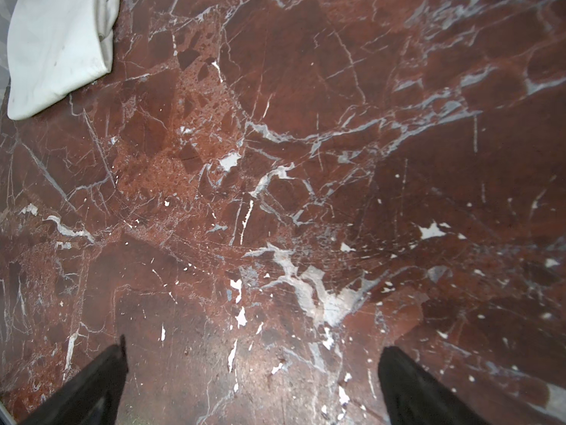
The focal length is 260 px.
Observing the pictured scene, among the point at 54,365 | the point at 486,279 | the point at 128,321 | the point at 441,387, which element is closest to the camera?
the point at 441,387

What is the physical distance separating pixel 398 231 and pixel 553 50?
12.2cm

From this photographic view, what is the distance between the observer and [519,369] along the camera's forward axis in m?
0.148

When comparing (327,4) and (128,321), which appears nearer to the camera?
(327,4)

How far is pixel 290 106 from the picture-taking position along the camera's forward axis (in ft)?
0.698

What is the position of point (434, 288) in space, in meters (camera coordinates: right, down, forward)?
(0.087, 0.041, 0.164)

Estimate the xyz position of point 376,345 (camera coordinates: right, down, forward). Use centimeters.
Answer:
(5.6, 7.7, 16.8)

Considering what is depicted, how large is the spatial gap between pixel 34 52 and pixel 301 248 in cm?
49.2

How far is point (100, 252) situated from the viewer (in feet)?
0.870

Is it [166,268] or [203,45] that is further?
[203,45]

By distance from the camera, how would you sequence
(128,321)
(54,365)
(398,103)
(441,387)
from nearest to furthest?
(441,387) < (398,103) < (128,321) < (54,365)

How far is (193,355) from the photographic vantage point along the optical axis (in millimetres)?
208

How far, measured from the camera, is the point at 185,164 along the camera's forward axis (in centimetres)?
24.1

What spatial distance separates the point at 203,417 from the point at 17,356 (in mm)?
301

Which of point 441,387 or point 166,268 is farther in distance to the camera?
point 166,268

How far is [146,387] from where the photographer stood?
0.219 m

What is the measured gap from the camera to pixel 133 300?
0.239 m

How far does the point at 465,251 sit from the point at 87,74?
0.431 metres

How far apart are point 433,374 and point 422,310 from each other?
0.105 ft

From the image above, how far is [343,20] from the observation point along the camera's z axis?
0.208m

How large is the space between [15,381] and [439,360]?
1.530 ft

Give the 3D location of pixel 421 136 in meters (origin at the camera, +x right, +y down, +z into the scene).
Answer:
(0.087, -0.046, 0.178)

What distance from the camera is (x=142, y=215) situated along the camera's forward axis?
25.2cm
